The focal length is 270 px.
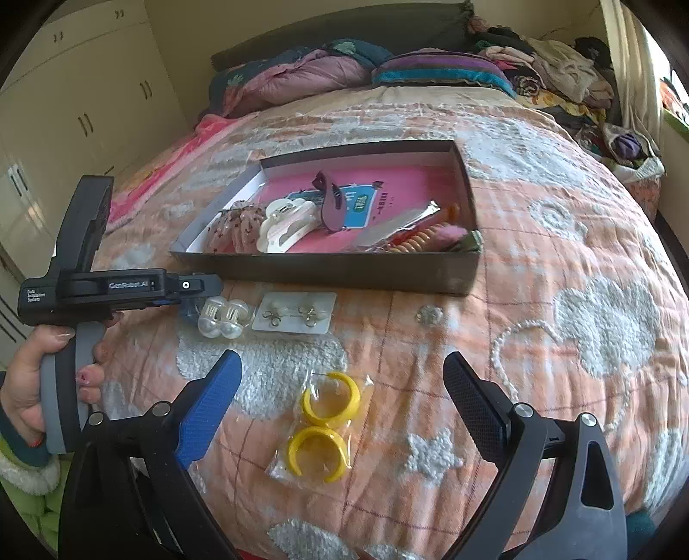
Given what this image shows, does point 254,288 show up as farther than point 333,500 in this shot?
Yes

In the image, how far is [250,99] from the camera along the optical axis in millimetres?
1077

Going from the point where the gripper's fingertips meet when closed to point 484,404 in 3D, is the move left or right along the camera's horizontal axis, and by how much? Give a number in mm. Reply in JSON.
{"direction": "right", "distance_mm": 47}

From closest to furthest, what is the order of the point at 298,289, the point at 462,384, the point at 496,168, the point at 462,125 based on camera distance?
1. the point at 462,384
2. the point at 298,289
3. the point at 496,168
4. the point at 462,125

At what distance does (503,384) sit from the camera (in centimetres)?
13.5

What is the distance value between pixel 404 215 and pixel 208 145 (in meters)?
0.943

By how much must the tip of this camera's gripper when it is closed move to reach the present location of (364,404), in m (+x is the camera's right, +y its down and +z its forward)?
(0.013, 0.040, 0.024)

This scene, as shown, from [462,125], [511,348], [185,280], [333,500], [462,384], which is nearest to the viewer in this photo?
[462,384]

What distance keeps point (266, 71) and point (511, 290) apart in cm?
142.9

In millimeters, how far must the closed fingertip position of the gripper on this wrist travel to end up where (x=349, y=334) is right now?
60

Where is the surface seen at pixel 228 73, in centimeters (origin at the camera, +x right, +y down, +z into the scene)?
(-64.8, -118.6, 103.9)

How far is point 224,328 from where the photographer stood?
0.192 meters

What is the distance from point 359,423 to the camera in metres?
0.146

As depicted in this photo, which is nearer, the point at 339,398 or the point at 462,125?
the point at 339,398

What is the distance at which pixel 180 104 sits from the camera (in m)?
2.009

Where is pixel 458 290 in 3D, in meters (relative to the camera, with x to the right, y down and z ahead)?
(0.085, 0.006, 0.181)

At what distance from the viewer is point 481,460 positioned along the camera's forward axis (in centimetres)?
11.1

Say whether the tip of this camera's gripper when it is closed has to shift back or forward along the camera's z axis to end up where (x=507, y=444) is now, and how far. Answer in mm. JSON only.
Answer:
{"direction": "back", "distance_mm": 73}

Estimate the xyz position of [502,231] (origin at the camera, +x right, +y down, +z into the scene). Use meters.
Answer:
(0.152, -0.048, 0.215)

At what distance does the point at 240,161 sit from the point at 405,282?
0.490m

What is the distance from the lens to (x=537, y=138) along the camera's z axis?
35.8cm

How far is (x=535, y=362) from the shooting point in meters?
0.137

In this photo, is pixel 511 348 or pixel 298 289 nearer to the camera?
pixel 511 348

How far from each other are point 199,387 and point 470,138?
510 millimetres

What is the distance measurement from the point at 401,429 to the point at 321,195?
0.887ft

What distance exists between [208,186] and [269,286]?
0.366 m

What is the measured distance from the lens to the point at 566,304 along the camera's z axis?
0.154m
